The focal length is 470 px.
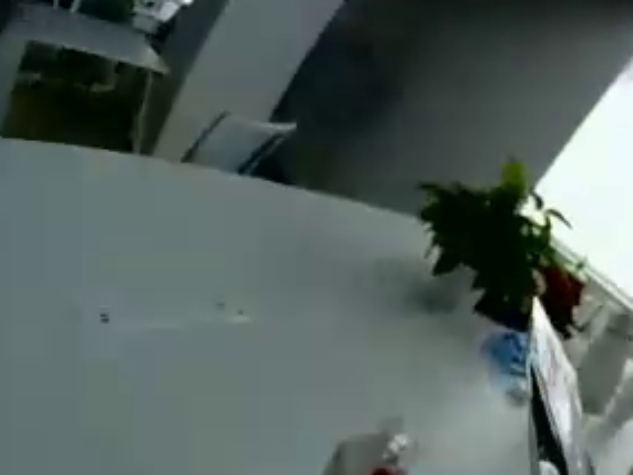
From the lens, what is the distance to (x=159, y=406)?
482 mm

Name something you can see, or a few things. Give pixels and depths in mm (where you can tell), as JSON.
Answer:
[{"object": "white table", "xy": [96, 369]}, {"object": "blue-capped bottle", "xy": [509, 360], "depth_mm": 941}, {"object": "potted plant", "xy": [498, 241], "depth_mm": 1031}]

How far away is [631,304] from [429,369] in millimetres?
1737

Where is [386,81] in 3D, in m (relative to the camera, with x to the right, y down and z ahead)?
(0.390, -1.040, 3.040)

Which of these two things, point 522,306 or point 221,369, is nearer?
point 221,369

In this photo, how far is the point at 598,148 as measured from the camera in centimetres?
214.9

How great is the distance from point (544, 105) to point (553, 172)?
15.48 inches

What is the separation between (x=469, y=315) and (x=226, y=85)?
2162 millimetres

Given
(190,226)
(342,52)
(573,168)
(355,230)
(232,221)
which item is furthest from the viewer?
(342,52)

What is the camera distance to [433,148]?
2764mm

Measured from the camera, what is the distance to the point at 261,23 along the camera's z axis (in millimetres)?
2574

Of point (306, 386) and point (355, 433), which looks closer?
point (355, 433)

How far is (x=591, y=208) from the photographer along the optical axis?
2.153 metres

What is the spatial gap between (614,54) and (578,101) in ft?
1.171

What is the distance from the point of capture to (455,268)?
1075 millimetres

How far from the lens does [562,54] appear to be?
7.511ft

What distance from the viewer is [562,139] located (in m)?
2.253

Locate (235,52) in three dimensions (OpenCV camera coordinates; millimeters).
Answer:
(-562, -1062, 2612)
